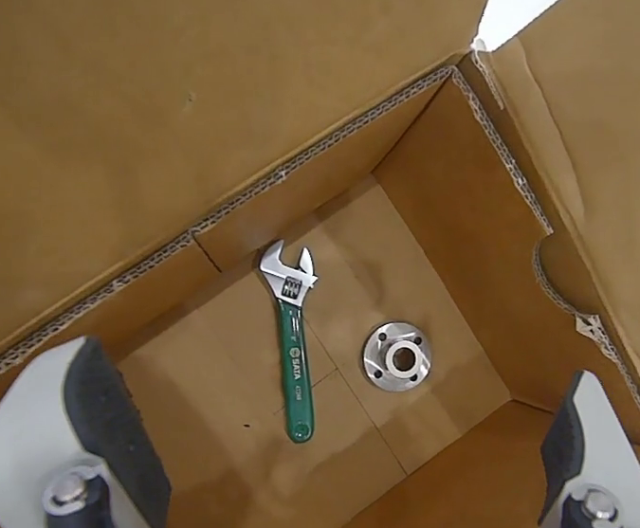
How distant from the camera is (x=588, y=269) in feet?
0.711

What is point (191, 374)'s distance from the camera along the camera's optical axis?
32.7cm

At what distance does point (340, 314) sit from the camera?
34.4 centimetres

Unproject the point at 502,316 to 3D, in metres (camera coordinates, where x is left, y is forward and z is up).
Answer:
(-0.126, 0.306, -0.035)

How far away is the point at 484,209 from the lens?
265 mm

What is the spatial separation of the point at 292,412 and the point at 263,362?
4.4 cm

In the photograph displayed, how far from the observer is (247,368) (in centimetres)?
33.3

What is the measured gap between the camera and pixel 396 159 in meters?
0.319

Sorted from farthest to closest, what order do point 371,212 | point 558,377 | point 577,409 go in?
1. point 371,212
2. point 558,377
3. point 577,409

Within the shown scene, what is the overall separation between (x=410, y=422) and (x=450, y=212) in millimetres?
165

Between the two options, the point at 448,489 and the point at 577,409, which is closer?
the point at 577,409

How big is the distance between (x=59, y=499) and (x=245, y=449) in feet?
0.892

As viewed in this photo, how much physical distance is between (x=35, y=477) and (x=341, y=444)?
28.4cm

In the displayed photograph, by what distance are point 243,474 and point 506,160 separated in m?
0.277

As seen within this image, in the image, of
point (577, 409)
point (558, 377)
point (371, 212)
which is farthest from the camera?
point (371, 212)

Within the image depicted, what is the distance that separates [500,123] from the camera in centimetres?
22.9

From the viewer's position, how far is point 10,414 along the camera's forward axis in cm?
8.7

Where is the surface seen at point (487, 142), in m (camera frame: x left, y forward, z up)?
(-0.084, 0.236, 0.060)

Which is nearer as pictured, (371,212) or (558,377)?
(558,377)

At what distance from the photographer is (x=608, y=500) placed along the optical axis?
7.6 cm

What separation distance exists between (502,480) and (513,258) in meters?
0.147

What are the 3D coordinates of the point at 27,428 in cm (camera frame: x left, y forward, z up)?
(5.7, 8.5, -3.2)
